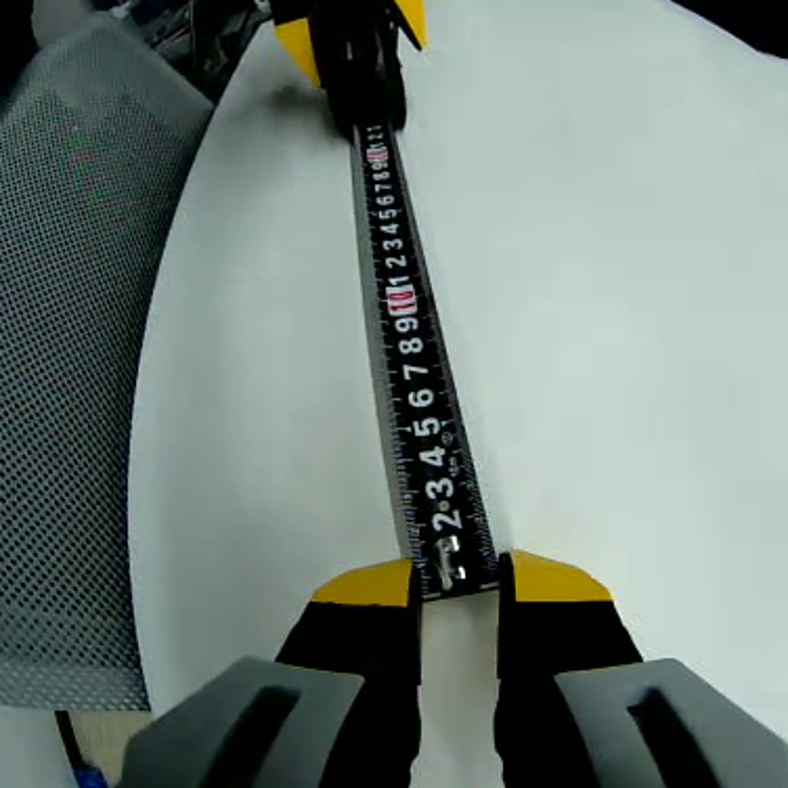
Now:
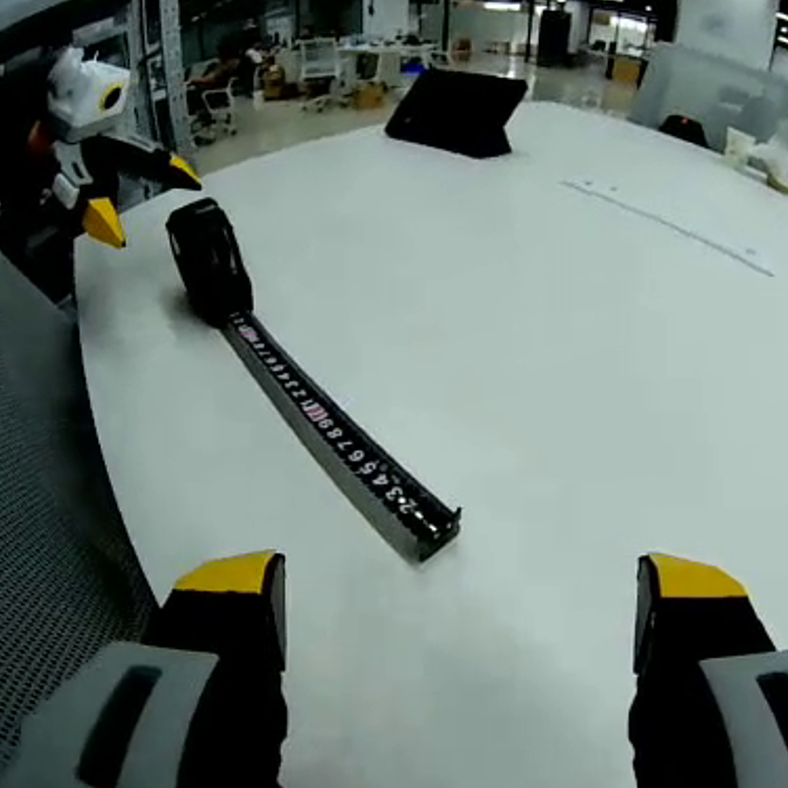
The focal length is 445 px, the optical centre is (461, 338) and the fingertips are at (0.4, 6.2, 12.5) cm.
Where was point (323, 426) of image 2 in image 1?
[397, 313]
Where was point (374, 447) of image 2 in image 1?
[442, 367]
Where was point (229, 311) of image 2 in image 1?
[366, 123]
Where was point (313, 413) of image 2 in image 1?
[395, 294]
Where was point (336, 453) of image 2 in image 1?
[387, 356]
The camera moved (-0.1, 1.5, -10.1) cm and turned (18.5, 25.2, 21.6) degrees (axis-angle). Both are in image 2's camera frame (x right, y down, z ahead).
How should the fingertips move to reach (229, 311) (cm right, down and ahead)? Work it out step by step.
In image 1: (366, 123)
Lens distortion: too large to triangulate
Estimated depth ≈ 30.1 cm
Right of the camera ≈ -17.4 cm
Down from the camera ≈ -2.1 cm
Offset = (right, down, depth) - fingertips = (-17.4, -2.1, 30.1) - (0.4, 6.2, 12.5) = (-17.8, -8.3, 17.6) cm
Between the fingers? no
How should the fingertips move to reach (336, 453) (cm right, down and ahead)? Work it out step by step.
In image 1: (387, 356)
Lens distortion: small
With the camera's turn undone = (387, 356) rotated by (-18.5, -25.2, -21.6) degrees = (188, 605)
Parallax in y = 605 - 453 = 152 px
Pixels from centre = 605 - 338 = 267 px
Depth = (focal length · move down - pixels from centre · move ahead) / parallax = (445 · 1.5 - 267 · (-10.1)) / 152 = (667.5 - (-2696.7)) / 152 = 3364.2 / 152 = 22.1 cm
Right of the camera ≈ -6.6 cm
Down from the camera ≈ 6.0 cm
Offset = (right, down, depth) - fingertips = (-6.6, 6.0, 22.1) - (0.4, 6.2, 12.5) = (-7.0, -0.2, 9.6) cm
Between the fingers? no
